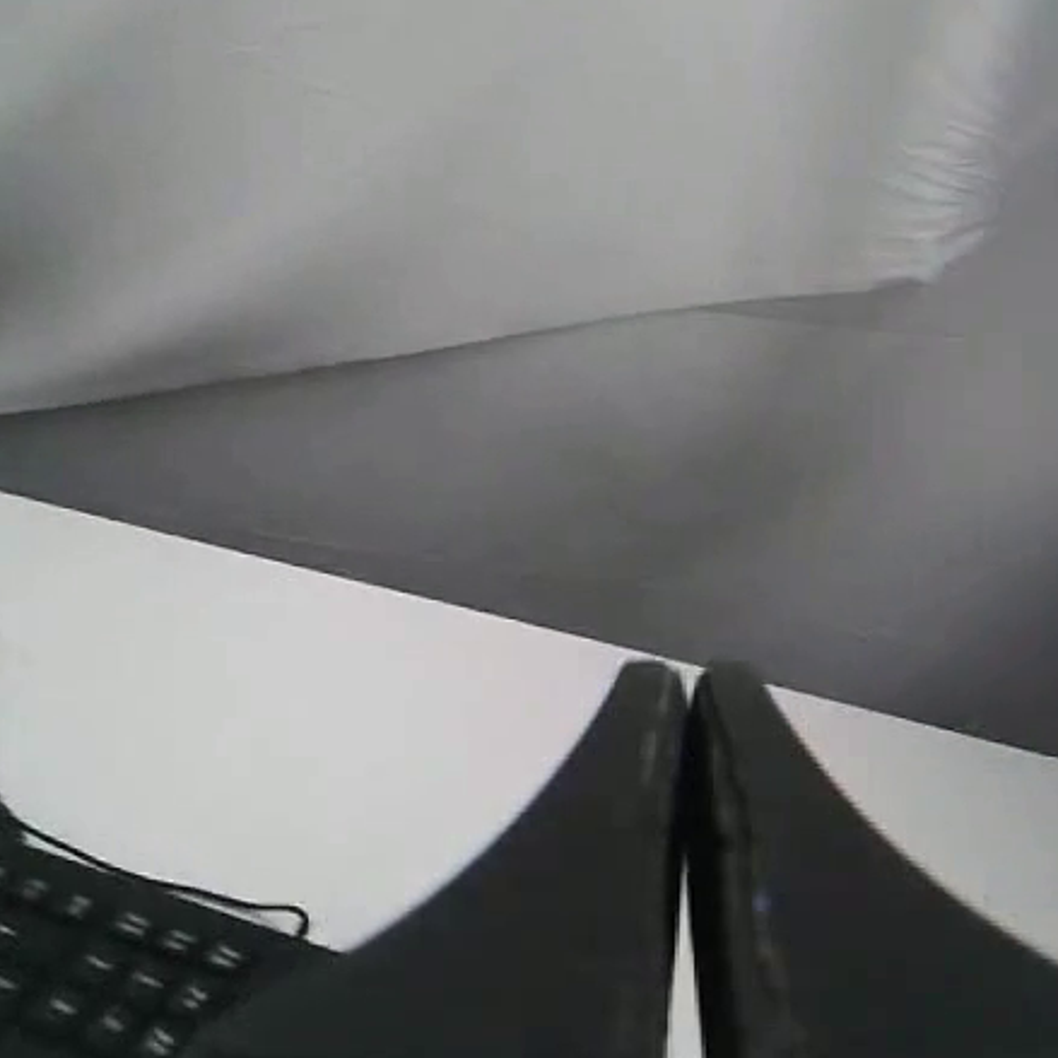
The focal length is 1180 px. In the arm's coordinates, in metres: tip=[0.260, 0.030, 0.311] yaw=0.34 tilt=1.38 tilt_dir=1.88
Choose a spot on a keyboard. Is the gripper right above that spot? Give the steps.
Keyboard: pixel (61, 982)
Where the gripper would land: below the picture
Gap right in the picture ~ -0.159 m
Gap up in the picture ~ 0.183 m
Picture right, in the arm's axes = (cos(yaw), sin(yaw)) = (cos(0.34), sin(0.34)) = (0.943, 0.333)
Picture up, in the arm's axes = (-sin(yaw), cos(yaw)) = (-0.333, 0.943)
Move = gap right * picture right + gap up * picture up = -0.159 * (0.943, 0.333) + 0.183 * (-0.333, 0.943) = (-0.211, 0.120) m
New position = tip + move = (0.260, 0.030) + (-0.211, 0.120) = (0.049, 0.150) m
Length of the move = sqrt((-0.211)**2 + 0.120**2) = 0.243 m
Lined up (within 0.02 m)? 0.243 >= 0.02, so no
